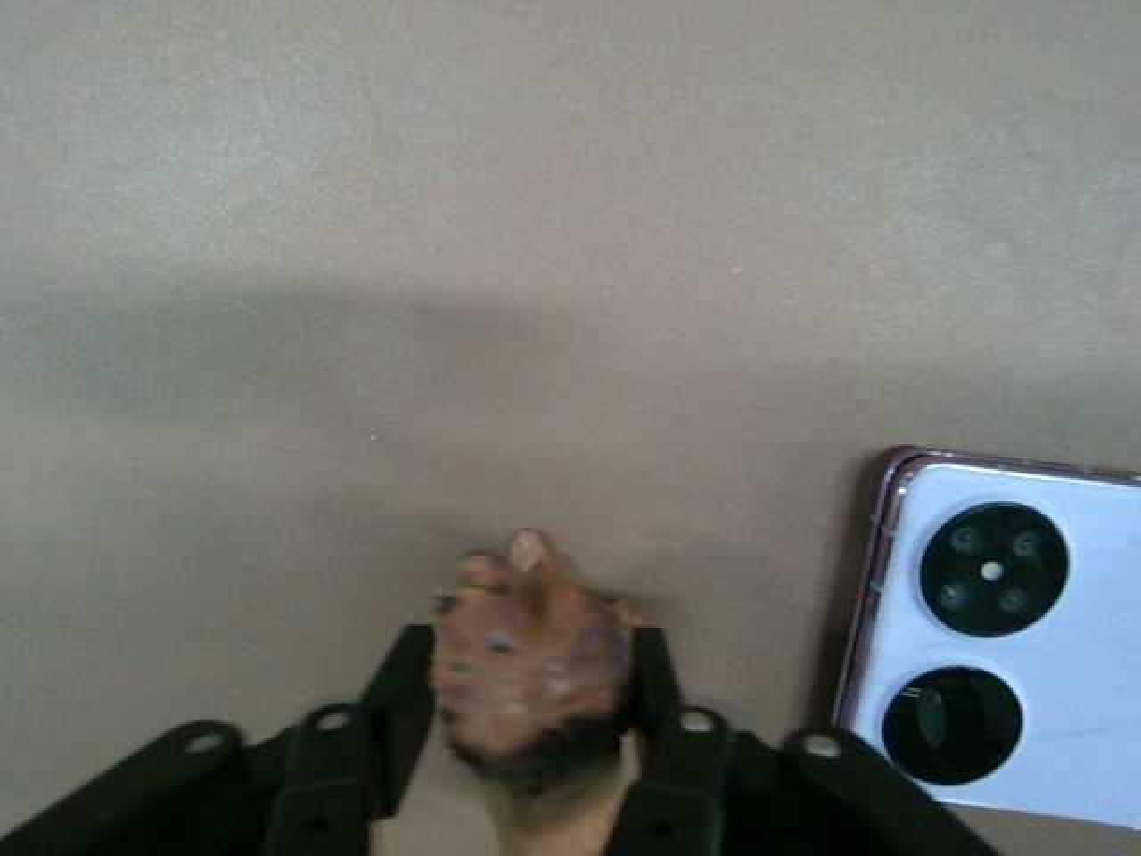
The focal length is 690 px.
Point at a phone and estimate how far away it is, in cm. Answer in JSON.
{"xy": [992, 673], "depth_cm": 15.5}
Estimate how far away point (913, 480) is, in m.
0.15
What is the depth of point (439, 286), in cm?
16.2
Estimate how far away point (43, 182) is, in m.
0.16
